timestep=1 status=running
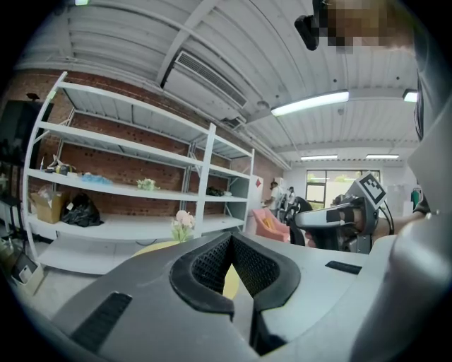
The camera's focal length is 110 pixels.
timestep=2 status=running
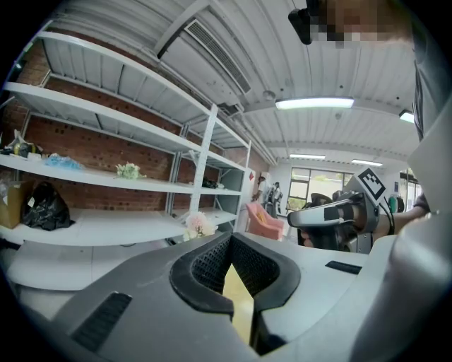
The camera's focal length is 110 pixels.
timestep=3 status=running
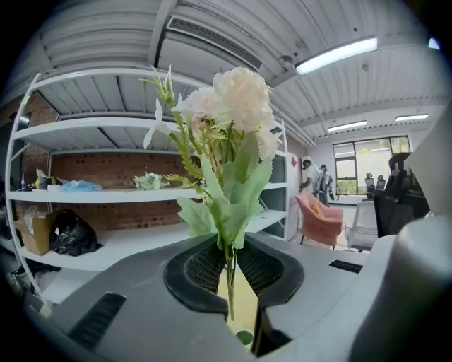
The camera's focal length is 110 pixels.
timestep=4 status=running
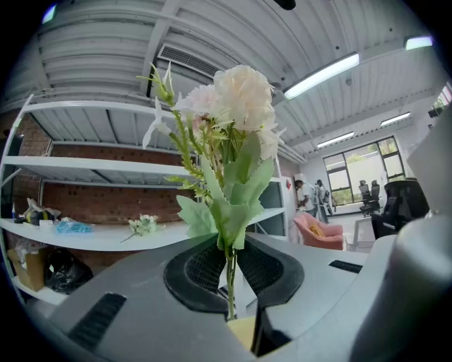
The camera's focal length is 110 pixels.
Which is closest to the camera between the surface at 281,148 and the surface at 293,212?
surface at 293,212

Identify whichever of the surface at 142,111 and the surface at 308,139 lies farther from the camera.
surface at 308,139

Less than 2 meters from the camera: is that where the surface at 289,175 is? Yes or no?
No.

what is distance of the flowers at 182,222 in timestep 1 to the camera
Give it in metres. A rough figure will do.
0.5

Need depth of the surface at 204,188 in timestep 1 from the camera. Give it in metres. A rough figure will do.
1.3

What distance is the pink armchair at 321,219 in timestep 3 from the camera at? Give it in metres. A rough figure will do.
1.0

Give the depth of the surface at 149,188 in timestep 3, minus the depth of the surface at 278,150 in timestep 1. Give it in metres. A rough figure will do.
-3.1

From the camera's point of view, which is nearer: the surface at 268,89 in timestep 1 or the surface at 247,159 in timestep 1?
surface at 268,89 in timestep 1

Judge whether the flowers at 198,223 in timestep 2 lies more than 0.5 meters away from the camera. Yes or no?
No.

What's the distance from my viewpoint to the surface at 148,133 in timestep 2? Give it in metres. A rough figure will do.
0.7

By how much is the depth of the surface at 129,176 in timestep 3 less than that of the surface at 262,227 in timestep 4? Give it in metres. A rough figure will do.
0.8

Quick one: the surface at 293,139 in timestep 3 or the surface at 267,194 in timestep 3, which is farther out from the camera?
surface at 293,139 in timestep 3

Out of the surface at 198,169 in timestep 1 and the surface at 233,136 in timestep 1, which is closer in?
surface at 198,169 in timestep 1

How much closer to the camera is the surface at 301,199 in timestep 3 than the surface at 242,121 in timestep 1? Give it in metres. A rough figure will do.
0.8

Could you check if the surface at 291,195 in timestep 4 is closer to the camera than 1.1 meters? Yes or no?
No.

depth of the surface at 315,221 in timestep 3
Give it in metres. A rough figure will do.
1.1

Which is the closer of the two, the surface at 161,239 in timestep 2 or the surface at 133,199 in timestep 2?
surface at 133,199 in timestep 2

